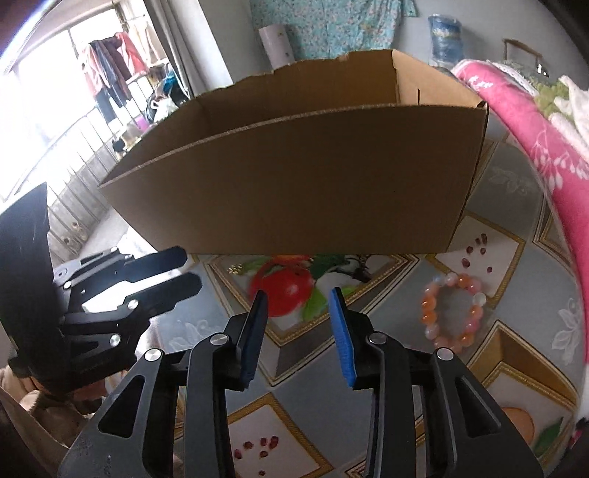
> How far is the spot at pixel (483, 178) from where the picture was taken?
I'd estimate 0.159 meters.
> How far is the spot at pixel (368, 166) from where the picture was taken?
I'd estimate 0.096 meters.
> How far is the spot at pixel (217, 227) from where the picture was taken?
I'd estimate 0.160 meters.
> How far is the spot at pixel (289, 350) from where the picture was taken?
I'd estimate 0.133 meters.
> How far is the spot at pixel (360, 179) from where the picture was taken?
I'd estimate 0.103 meters.
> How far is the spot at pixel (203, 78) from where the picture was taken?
I'd estimate 1.282 meters.
